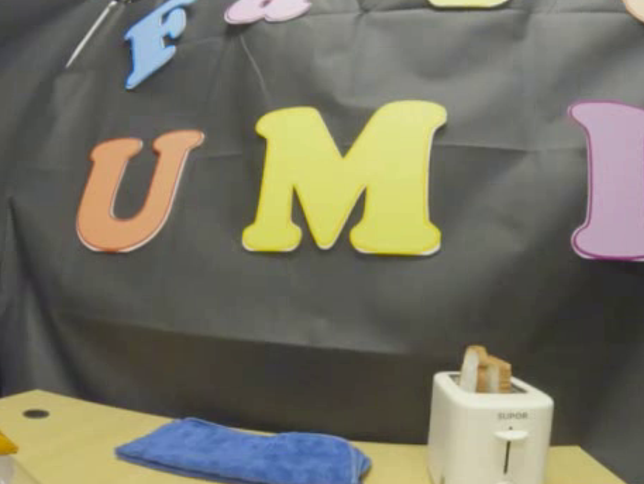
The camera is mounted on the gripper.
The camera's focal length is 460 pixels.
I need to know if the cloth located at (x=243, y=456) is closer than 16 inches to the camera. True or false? false
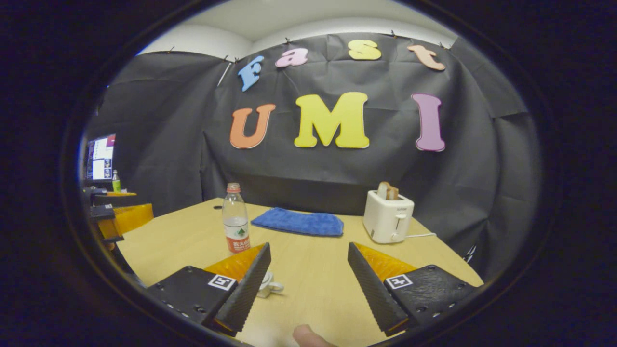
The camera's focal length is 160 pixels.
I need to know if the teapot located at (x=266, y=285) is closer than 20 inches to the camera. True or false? true
